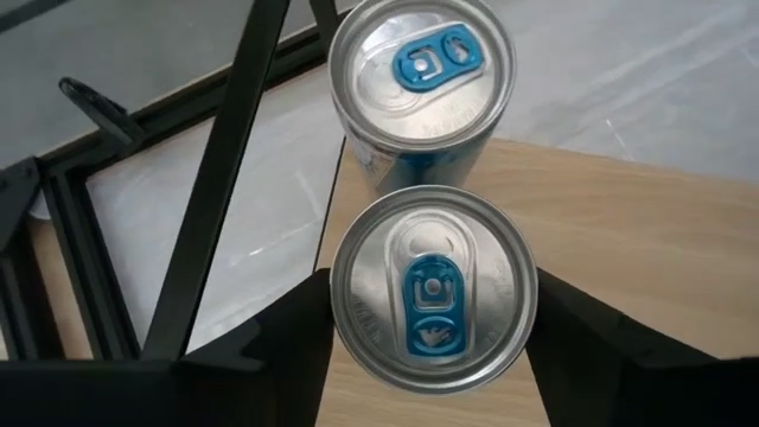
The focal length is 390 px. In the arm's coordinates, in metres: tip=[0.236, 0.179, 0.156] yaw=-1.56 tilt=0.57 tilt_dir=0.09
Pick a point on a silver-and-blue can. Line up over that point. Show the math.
Silver-and-blue can: pixel (422, 57)
Going straight down, the gripper lands at: (418, 284)
Error right in the picture ≈ 0.002 m
Error up in the picture ≈ 0.060 m
Picture right, in the arm's axes = (cos(yaw), sin(yaw)) = (cos(-1.56), sin(-1.56)) = (0.011, -1.000)
Picture up, in the arm's axes = (-sin(yaw), cos(yaw)) = (1.000, 0.011)
Move = error right × picture right + error up × picture up = 0.002 × (0.011, -1.000) + 0.060 × (1.000, 0.011) = (0.060, -0.001) m
Goal = tip + move = (0.236, 0.179) + (0.060, -0.001) = (0.296, 0.178) m
Length of the move = √(0.060² + (-0.001)²) = 0.060 m
Lined up already (within 0.02 m)? 0.060 ≥ 0.02, so no
